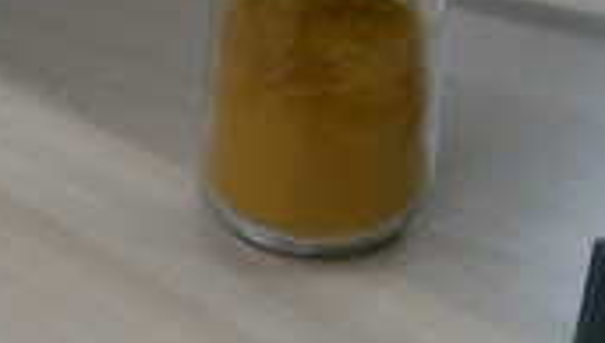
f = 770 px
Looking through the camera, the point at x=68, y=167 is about 0.28 m away.
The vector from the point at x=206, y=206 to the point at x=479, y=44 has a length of 0.19 m.
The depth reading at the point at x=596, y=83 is 0.36 m.
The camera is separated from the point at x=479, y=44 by 0.39 m.
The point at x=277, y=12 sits 0.21 m from the camera.
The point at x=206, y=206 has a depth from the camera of 0.26 m.
